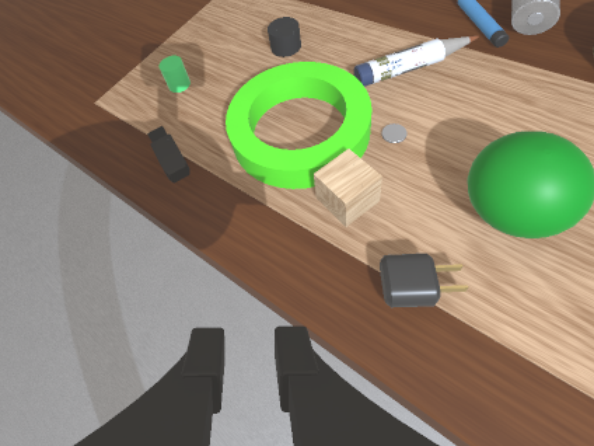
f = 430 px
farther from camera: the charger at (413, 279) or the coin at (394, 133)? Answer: the coin
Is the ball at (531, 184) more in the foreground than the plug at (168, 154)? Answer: yes
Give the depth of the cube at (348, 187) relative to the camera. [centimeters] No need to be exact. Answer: around 28 centimeters
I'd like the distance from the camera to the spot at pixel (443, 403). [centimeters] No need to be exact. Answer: around 25 centimeters
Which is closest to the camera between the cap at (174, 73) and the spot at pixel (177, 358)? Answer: the cap at (174, 73)
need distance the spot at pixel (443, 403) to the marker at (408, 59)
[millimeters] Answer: around 250 millimeters
